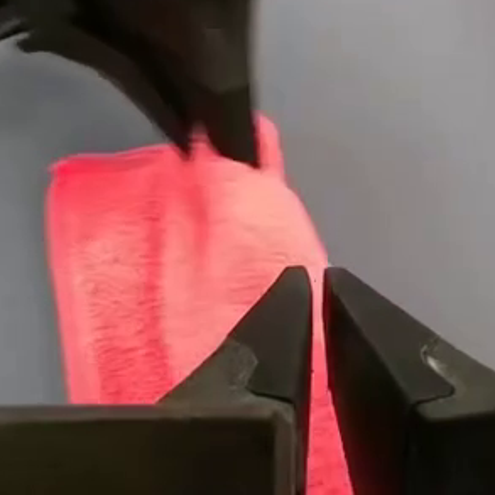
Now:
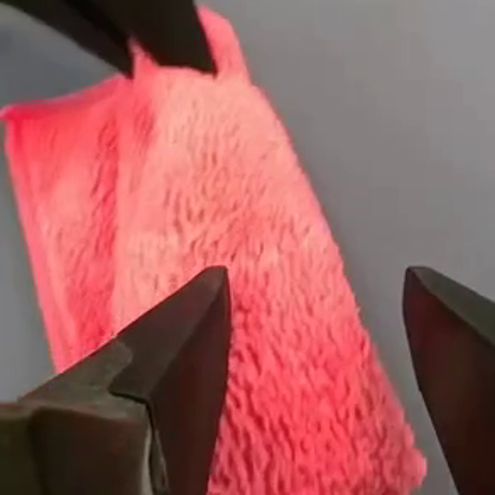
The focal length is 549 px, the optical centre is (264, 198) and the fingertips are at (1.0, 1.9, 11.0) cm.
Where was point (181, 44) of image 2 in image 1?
[239, 141]
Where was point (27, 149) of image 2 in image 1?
[68, 200]
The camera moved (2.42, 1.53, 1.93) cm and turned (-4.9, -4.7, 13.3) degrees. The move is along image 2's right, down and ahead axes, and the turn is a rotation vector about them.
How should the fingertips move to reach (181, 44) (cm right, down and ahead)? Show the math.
In image 1: (239, 141)
Lens distortion: small
Corrected for the turn = (239, 141) rotated by (4.9, 4.7, -13.3) degrees = (266, 96)
Parallax in x = 266 - 181 = 85 px
Pixels from centre = 266 - 264 = 2 px
Depth = (focal length * move right - pixels from centre * move ahead) / parallax = (549 * 2.42 - 2 * 1.93) / 85 = (1328.58 - 3.86) / 85 = 1324.72 / 85 = 15.6 cm
Right of the camera = (x - centre x) * depth / focal length = (181 - 264) * 15.6 / 549 = -2.4 cm
Down from the camera = (y - centre y) * depth / focal length = (44 - 198) * 15.6 / 549 = -4.4 cm
From the fingertips = (right, down, depth) - fingertips = (-2.4, -4.4, 15.6) - (1.0, 1.9, 11.0) = (-3.4, -6.3, 4.6) cm
Between the fingers? no
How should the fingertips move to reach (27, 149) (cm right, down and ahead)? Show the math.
In image 1: (68, 200)
Lens distortion: small
Corrected for the turn = (68, 200) rotated by (4.9, 4.7, -13.3) degrees = (117, 193)
Parallax in x = 117 - 27 = 90 px
Pixels from centre = 117 - 264 = -147 px
Depth = (focal length * move right - pixels from centre * move ahead) / parallax = (549 * 2.42 - (-147) * 1.93) / 90 = (1328.58 - (-283.71)) / 90 = 1612.29 / 90 = 17.9 cm
Right of the camera = (x - centre x) * depth / focal length = (27 - 264) * 17.9 / 549 = -7.7 cm
Down from the camera = (y - centre y) * depth / focal length = (149 - 198) * 17.9 / 549 = -1.6 cm
From the fingertips = (right, down, depth) - fingertips = (-7.7, -1.6, 17.9) - (1.0, 1.9, 11.0) = (-8.7, -3.5, 6.9) cm
Between the fingers? no
